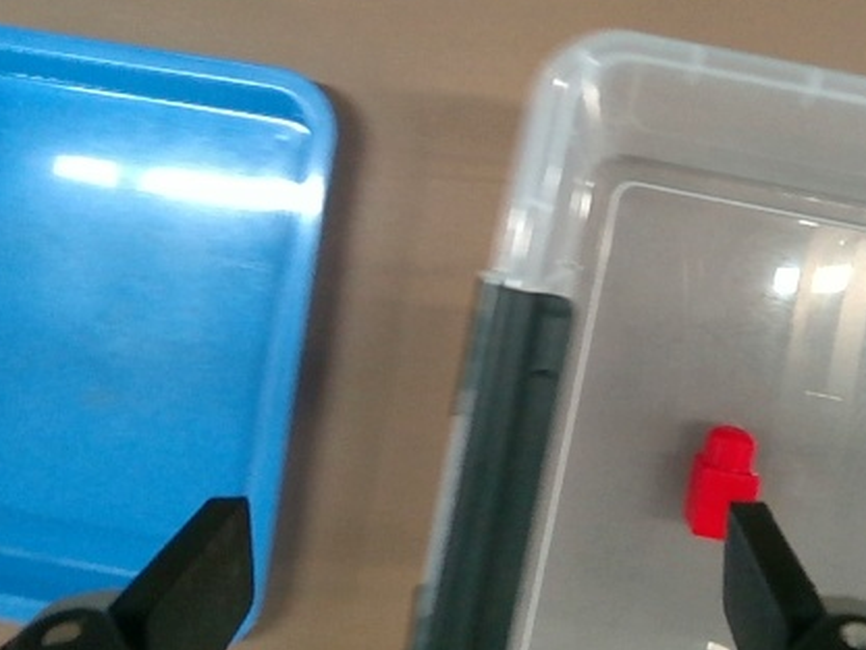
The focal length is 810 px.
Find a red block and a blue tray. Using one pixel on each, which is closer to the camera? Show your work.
Red block: at (723, 478), depth ≈ 42.2 cm
Blue tray: at (96, 212), depth ≈ 47.4 cm
Compare the depths: 42.2 < 47.4
Answer: red block
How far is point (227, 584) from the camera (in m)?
0.139
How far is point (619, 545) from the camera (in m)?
0.463
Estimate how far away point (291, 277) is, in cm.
44.2
